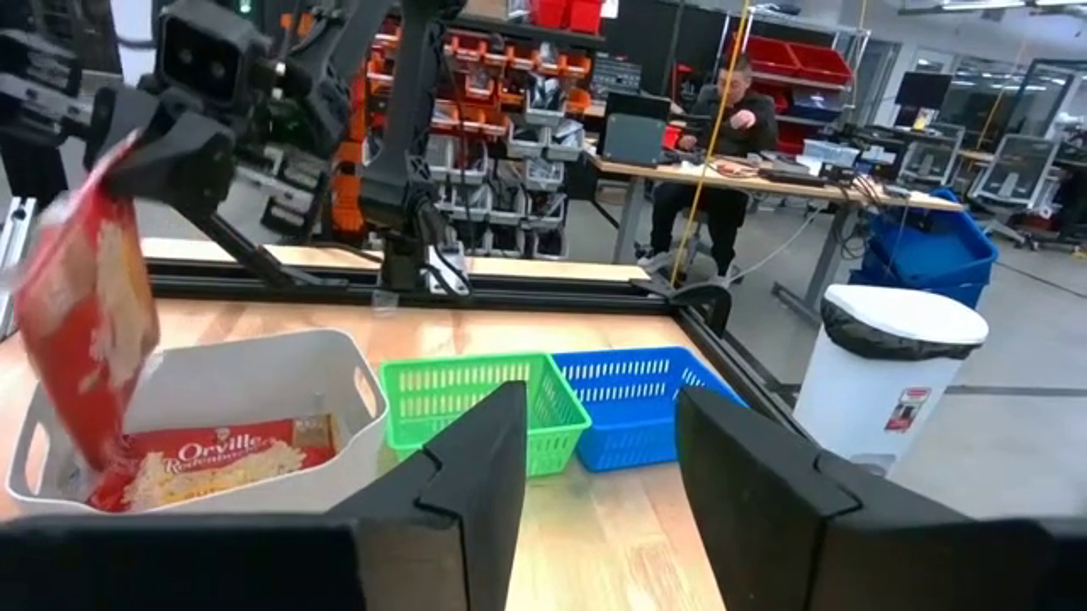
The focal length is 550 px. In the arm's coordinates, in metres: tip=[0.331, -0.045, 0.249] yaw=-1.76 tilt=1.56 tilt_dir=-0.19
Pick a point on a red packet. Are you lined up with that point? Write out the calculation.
Red packet: at (85, 306)
Going straight down, the gripper lands: below the picture
Gap right in the picture ≈ -0.225 m
Gap up in the picture ≈ 0.144 m
Picture right, in the arm's axes = (cos(yaw), sin(yaw)) = (cos(-1.76), sin(-1.76)) = (-0.188, -0.982)
Picture up, in the arm's axes = (-sin(yaw), cos(yaw)) = (0.982, -0.188)
Move = gap right × picture right + gap up × picture up = -0.225 × (-0.188, -0.982) + 0.144 × (0.982, -0.188) = (0.184, 0.194) m
New position = tip + move = (0.331, -0.045) + (0.184, 0.194) = (0.515, 0.149) m
Distance to move = √(0.184² + 0.194²) = 0.267 m
Lined up (within 0.02 m)? 0.267 ≥ 0.02, so no
